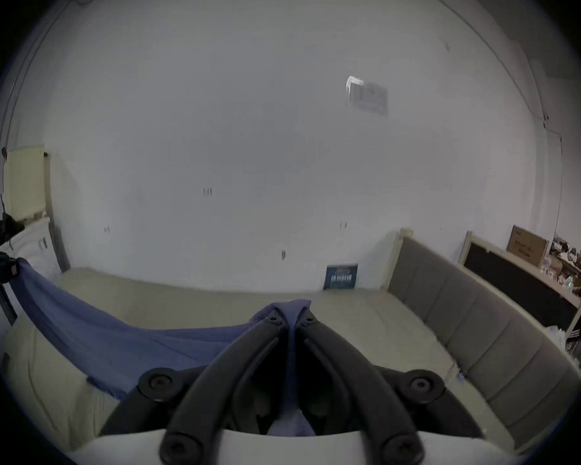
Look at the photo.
ok so the point at (444, 267) and the point at (255, 288), which one is further away from the camera in this shot Answer: the point at (255, 288)
Which is the closer of the two, the point at (231, 98) or the point at (420, 167)? Answer: the point at (231, 98)
What is the distance between the camera and the point at (294, 109)? I need it in cm. Answer: 64.1 centimetres
What is the depth value of the point at (420, 292)? I need it in cm. Answer: 63.0 centimetres
Estimate depth: the point at (296, 115). I need it in cm. Answer: 65.0 centimetres
how far the point at (444, 267) from the point at (294, 109)
I need it in cm. Answer: 84.6 centimetres
